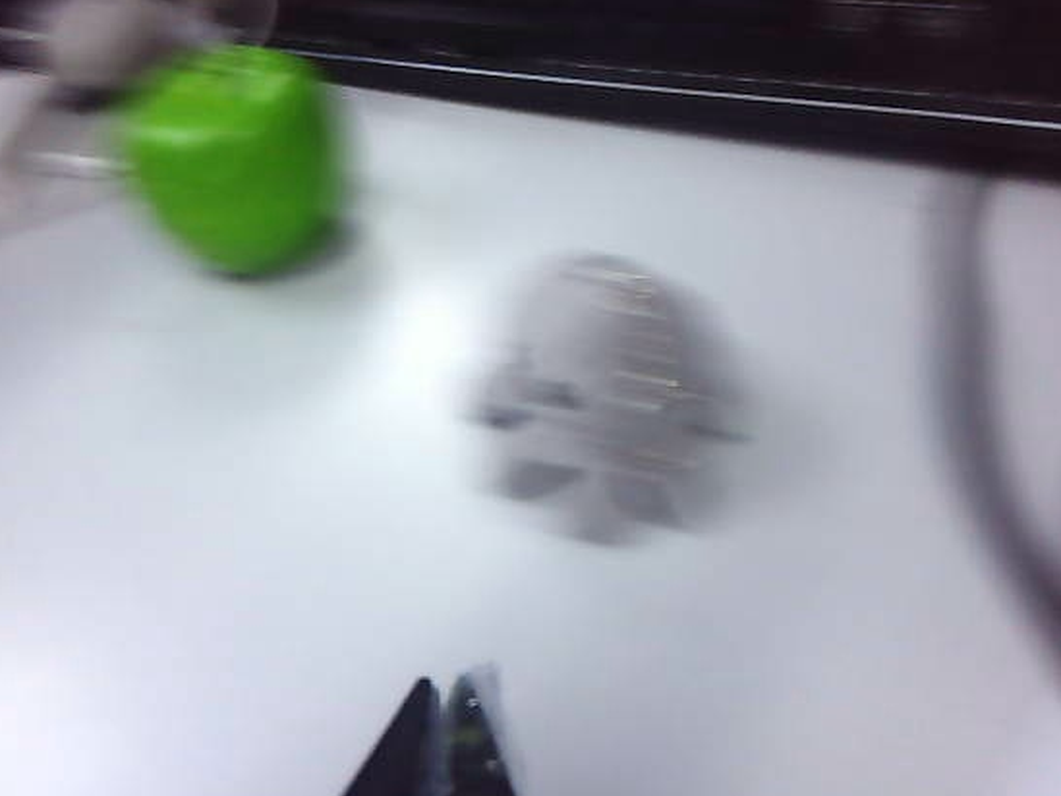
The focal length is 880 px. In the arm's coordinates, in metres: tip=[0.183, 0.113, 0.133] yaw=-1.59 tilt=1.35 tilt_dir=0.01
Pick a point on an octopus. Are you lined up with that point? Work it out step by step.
Octopus: at (613, 393)
Where the gripper would land if lowered vertically: below the image
Gap right in the image: about 0.021 m
Gap up in the image: about 0.111 m
Image right, in the arm's axes = (cos(yaw), sin(yaw)) = (cos(-1.59), sin(-1.59)) = (-0.019, -1.000)
Image up, in the arm's axes = (-sin(yaw), cos(yaw)) = (1.000, -0.019)
Move = gap right * image right + gap up * image up = 0.021 * (-0.019, -1.000) + 0.111 * (1.000, -0.019) = (0.111, -0.023) m
Goal = tip + move = (0.183, 0.113) + (0.111, -0.023) = (0.294, 0.090) m
Length of the move = sqrt(0.111^2 + (-0.023)^2) = 0.113 m
Lined up (within 0.02 m)? 0.113 >= 0.02, so no
